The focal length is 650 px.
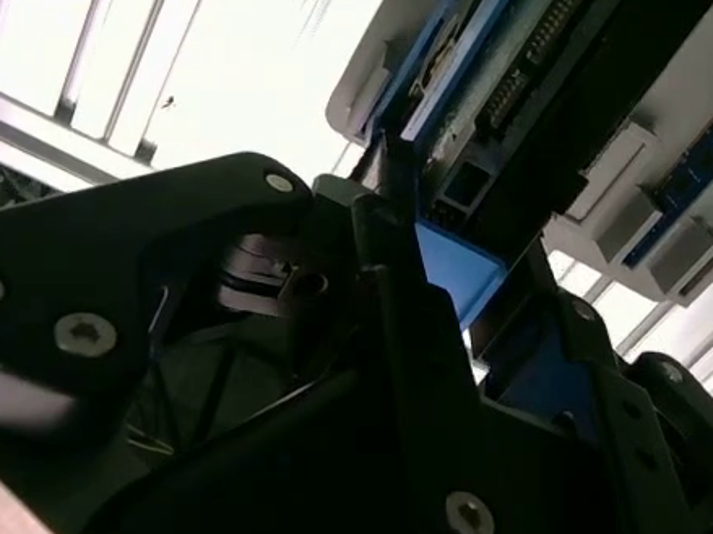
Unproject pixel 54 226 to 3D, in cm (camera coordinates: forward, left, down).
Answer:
(8.1, 3.7, -0.5)

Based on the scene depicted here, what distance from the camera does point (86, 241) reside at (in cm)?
8.1

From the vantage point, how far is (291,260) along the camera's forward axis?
4.23 inches

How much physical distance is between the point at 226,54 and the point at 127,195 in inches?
8.66

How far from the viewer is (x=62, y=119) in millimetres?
315

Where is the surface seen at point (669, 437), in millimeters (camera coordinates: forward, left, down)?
(105, -52, 29)

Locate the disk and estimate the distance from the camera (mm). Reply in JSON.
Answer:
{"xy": [570, 36], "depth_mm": 112}

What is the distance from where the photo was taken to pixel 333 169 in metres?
0.32

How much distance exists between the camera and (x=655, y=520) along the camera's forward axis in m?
0.07

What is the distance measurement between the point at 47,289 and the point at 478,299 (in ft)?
0.25

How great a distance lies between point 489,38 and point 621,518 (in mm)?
103

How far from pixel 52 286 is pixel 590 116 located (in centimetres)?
9.2

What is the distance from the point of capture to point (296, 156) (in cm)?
31.5

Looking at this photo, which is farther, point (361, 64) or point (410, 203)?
point (361, 64)

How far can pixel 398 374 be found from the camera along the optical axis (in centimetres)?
7.8

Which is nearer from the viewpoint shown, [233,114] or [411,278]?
[411,278]

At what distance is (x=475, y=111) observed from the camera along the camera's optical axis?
5.03 inches
